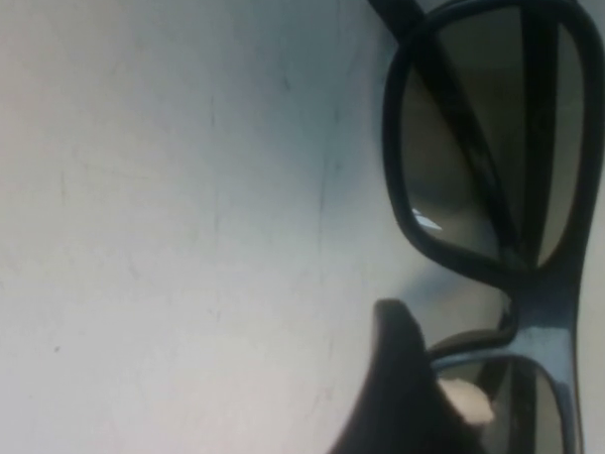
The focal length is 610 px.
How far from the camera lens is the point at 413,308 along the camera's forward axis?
0.563ft

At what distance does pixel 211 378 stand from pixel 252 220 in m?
0.047

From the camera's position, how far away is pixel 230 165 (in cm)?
15.8

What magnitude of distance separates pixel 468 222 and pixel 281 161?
5.0 centimetres

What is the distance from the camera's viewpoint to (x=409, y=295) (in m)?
0.171

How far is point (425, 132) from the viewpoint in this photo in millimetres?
151

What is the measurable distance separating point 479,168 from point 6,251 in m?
0.120

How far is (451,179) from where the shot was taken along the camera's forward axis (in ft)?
0.500

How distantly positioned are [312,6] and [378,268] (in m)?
0.070

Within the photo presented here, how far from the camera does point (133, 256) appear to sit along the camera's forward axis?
0.524ft

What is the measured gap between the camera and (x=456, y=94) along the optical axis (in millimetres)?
147

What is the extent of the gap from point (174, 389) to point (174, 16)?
0.098 metres

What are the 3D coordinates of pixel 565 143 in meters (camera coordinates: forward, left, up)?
(0.147, -0.062, 0.020)

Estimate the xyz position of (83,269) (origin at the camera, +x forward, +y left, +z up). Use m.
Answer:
(0.159, 0.057, -0.011)

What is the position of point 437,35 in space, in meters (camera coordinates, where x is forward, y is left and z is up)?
(0.144, -0.031, 0.044)

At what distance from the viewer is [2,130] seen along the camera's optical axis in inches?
5.84

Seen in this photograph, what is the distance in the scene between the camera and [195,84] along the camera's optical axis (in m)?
0.152

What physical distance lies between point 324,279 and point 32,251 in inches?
3.00
